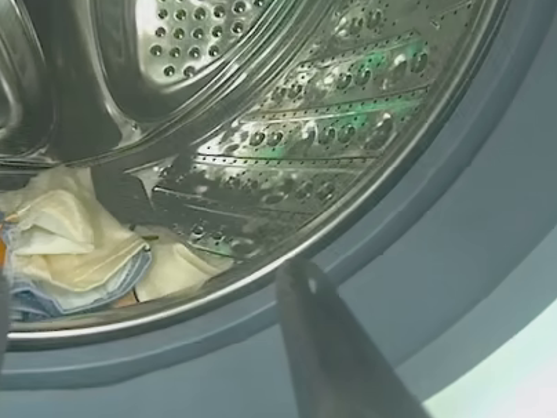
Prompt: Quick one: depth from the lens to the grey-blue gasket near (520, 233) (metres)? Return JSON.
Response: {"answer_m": 0.210}

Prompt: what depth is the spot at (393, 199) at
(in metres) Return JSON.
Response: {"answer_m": 0.250}

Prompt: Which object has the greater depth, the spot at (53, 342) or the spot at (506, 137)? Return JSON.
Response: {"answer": "spot at (53, 342)"}

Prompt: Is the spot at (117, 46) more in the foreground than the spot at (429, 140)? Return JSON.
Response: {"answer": false}

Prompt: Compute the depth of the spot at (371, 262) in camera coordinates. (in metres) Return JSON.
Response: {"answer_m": 0.249}

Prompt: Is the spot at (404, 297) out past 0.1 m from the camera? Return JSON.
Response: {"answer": true}

